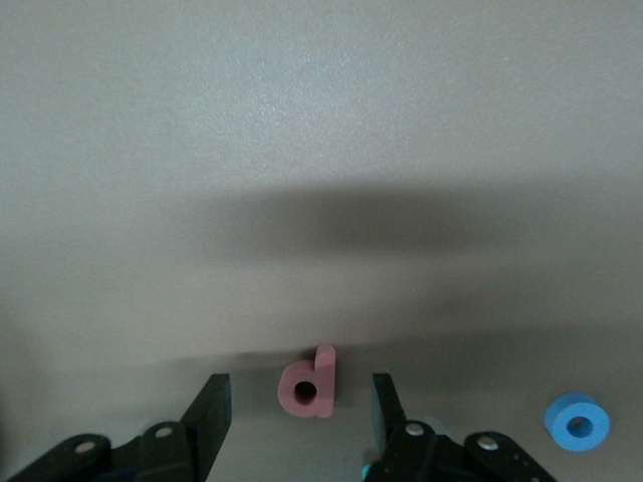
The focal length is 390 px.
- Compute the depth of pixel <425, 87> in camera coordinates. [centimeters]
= 15
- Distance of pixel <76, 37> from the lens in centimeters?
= 15
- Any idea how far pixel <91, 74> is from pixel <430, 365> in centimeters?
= 19
